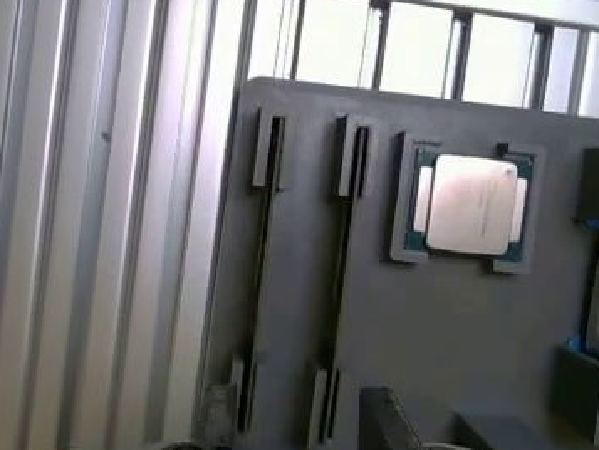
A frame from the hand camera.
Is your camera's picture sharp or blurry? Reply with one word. Blurry
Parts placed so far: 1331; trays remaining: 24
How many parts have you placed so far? 1331 parts
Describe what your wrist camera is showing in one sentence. A computer processor sits in a dark grey fixture with narrow slots beside it, next to ridged silvery metal.
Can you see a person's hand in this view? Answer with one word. No
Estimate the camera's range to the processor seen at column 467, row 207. around 298 millimetres
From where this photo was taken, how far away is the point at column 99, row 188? around 302 millimetres
